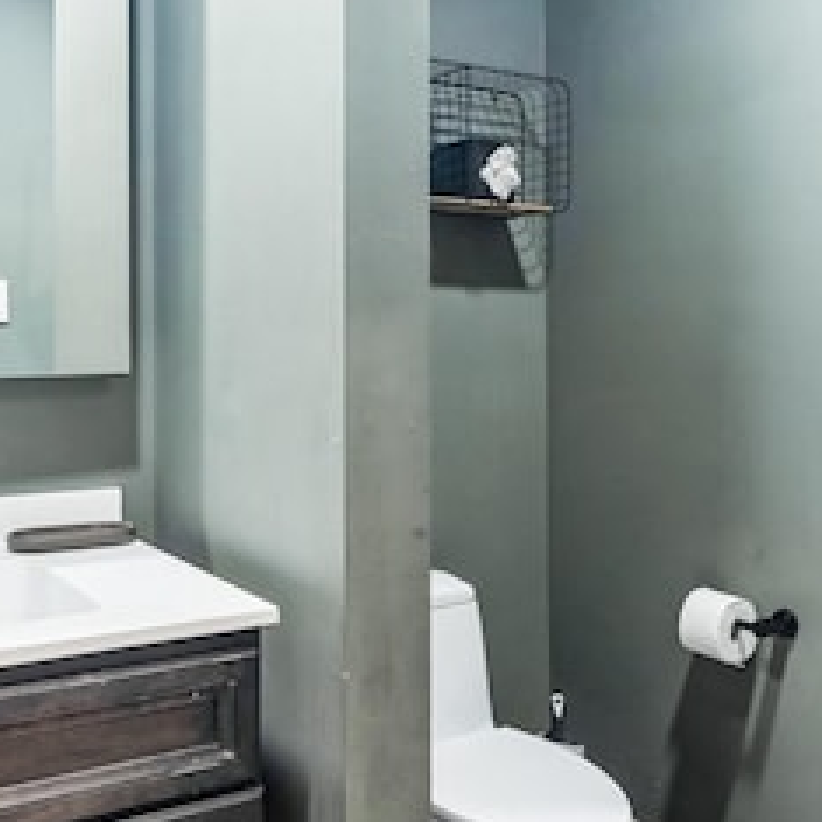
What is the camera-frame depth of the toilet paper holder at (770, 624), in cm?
221.3
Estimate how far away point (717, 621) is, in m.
2.240
